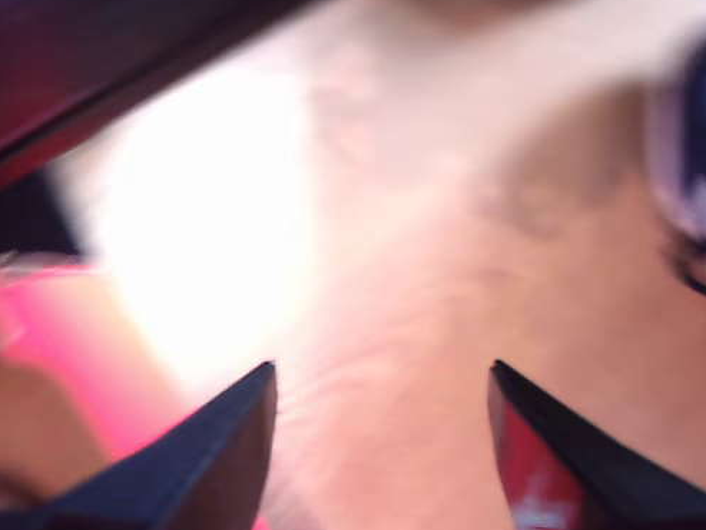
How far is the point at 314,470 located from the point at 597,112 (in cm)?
24.7

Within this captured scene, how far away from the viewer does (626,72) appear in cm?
34.6

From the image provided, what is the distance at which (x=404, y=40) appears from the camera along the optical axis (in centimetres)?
36.8

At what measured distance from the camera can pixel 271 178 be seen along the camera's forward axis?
0.375 m

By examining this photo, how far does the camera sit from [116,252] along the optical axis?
1.268 ft

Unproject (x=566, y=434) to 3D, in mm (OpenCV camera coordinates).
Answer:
(32, 26, 99)

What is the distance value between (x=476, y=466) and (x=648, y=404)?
0.305 feet

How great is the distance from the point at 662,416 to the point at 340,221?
196 mm

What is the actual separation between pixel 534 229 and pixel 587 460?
0.269 metres

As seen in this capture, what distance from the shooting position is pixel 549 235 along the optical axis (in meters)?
0.346

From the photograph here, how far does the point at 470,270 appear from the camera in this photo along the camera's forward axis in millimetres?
352

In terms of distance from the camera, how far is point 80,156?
39.6 centimetres

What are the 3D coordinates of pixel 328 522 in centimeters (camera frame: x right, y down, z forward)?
(-1.3, 13.7, 35.4)

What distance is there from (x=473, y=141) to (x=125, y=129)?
0.676 ft

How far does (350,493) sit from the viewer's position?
35.3cm

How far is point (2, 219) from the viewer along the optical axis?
39.6cm

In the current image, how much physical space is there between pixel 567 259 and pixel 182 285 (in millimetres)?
215

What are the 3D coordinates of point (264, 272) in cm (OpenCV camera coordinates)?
(-5.0, 0.4, 37.1)
